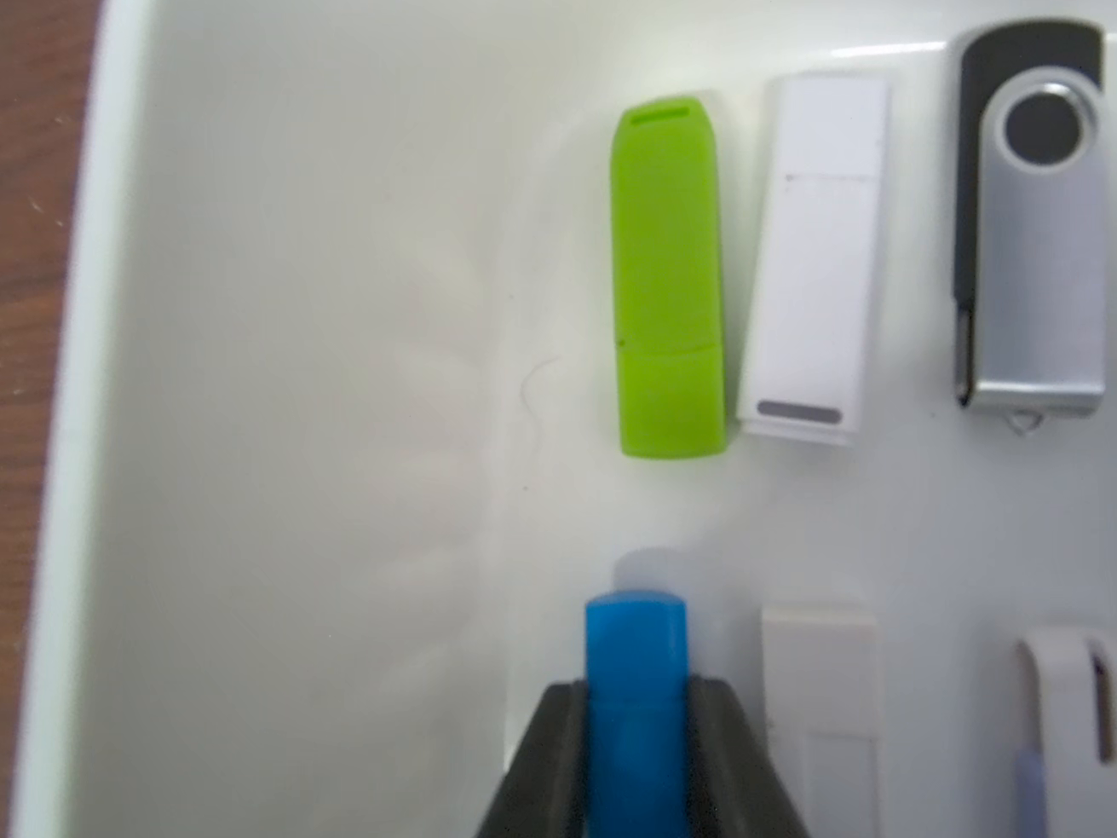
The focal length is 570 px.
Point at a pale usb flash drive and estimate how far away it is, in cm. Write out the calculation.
Position in the image: (821, 211)
Endpoints: (759, 248), (876, 262)
Size in pixels = √((876 − 759)² + (262 − 248)²) = 118 px
Physical size ≈ 1.9 cm
Depth = focal length × physical size ÷ size in pixels = 570 × 1.9 ÷ 118 = 9.2 cm
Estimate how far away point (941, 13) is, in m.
0.095
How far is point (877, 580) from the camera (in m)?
0.099
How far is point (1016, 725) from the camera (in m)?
0.092
